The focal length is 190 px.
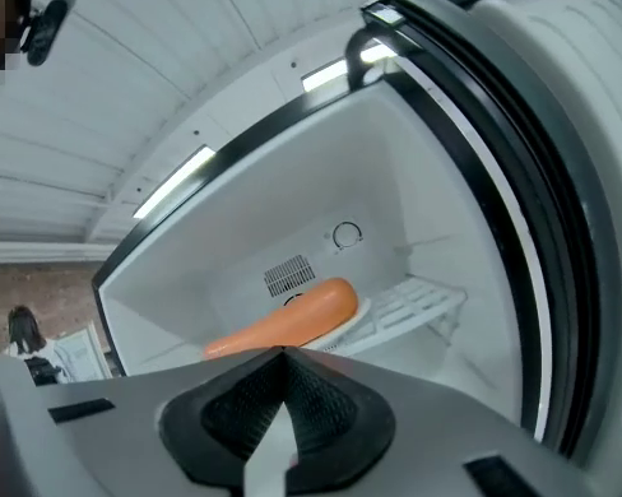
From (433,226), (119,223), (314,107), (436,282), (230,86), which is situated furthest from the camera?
(119,223)

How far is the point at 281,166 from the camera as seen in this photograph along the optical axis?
0.454ft

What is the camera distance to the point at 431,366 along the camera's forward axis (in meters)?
0.273

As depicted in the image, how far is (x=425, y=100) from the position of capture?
100 millimetres

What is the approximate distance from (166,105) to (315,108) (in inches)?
75.93

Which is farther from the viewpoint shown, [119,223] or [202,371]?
[119,223]

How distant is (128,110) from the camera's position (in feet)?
3.055

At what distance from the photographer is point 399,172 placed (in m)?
0.146

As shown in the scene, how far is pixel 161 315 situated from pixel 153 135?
1.988 metres

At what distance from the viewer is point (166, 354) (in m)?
0.205

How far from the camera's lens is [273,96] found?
168.1cm

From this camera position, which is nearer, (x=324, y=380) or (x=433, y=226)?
(x=324, y=380)

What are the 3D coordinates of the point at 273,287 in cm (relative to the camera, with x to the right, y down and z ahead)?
(-6.5, 6.9, 32.8)

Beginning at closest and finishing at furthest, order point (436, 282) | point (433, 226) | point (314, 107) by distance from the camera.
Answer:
point (314, 107) < point (433, 226) < point (436, 282)

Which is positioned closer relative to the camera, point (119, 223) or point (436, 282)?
point (436, 282)

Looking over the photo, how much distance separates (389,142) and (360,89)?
43 millimetres

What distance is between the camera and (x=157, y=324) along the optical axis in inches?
8.47

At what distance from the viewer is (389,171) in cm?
16.0

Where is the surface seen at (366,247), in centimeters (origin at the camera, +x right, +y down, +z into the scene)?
(8.7, -0.1, 30.1)

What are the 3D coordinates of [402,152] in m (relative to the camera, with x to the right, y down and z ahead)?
(0.067, -0.069, 0.127)

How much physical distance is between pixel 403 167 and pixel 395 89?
56mm

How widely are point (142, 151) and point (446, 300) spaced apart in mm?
2264
